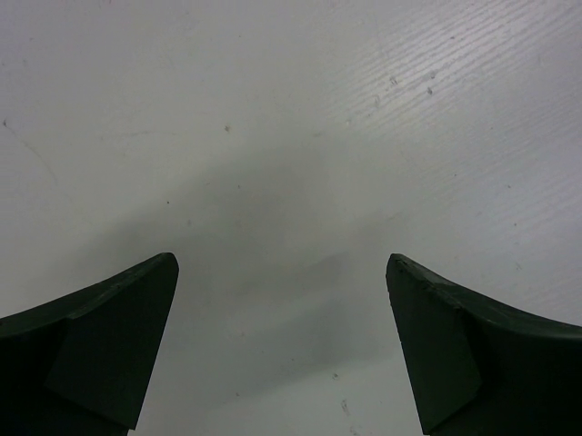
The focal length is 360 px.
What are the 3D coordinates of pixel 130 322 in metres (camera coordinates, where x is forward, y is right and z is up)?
(0.109, -0.051, -0.031)

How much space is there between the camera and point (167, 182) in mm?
191

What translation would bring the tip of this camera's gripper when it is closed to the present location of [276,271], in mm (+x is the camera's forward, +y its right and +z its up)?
(47, -3, -10)

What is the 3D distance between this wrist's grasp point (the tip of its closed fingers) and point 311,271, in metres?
0.049

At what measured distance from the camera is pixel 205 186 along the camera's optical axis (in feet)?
0.621

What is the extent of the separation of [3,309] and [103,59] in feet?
0.542

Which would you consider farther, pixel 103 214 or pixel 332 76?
pixel 103 214

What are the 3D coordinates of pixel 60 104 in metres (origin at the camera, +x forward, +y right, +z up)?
(0.187, -0.124, 0.063)

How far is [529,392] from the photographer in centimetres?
6.1

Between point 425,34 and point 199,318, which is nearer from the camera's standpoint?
point 425,34

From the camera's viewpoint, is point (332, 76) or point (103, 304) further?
point (332, 76)

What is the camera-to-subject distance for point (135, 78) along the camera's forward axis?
0.591ft

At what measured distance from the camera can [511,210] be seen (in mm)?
177

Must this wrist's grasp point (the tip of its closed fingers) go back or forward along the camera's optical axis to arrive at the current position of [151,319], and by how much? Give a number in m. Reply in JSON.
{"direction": "back", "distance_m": 0.023}

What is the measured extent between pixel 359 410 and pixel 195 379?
10.2cm

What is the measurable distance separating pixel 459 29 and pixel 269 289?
0.159 meters

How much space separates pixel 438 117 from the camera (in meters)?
0.171

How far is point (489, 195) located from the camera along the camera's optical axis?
0.177 meters

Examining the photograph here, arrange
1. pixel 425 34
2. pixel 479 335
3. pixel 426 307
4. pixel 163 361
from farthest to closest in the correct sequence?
pixel 163 361, pixel 425 34, pixel 426 307, pixel 479 335

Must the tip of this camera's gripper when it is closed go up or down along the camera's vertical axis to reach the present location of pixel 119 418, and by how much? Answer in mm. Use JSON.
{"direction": "down", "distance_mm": 41}

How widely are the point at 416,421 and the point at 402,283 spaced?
0.431 ft

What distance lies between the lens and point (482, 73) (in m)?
0.165

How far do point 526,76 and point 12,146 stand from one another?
0.267 metres

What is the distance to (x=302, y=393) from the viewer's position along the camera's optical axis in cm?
21.3

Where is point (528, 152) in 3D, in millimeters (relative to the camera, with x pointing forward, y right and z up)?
(171, 114, 34)

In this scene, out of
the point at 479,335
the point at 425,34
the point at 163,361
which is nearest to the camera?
the point at 479,335
